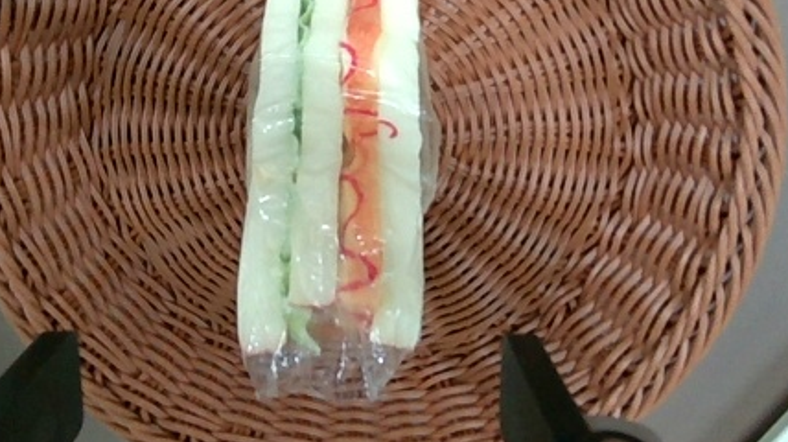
Q1. side-to-side offset of the round reddish-brown basket @ x=608, y=80 from fingertips
Report lengths in cm.
A1. Right by 11.4 centimetres

Q2. How far forward, along the gripper's axis, is the round reddish-brown basket @ x=608, y=80 from the tips of the jaws (cm)?
A2. 12.4 centimetres

